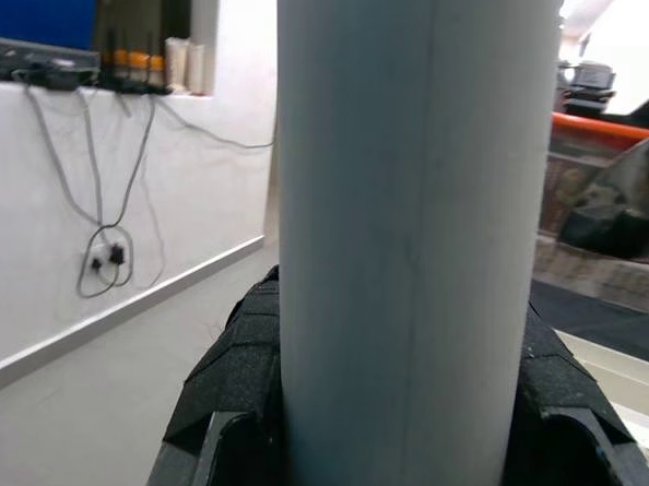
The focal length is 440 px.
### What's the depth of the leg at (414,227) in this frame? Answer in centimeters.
about 5.6 cm

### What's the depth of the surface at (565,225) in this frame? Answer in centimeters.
about 97.2 cm

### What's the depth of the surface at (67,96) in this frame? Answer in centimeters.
about 109.4 cm

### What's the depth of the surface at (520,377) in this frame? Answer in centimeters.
about 6.4 cm

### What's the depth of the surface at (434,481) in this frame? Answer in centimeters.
about 5.9 cm

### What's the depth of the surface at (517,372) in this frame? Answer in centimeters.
about 6.2 cm

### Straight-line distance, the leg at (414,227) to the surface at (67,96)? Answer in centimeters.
about 127.5 cm

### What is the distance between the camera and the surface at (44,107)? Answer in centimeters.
about 104.9 cm

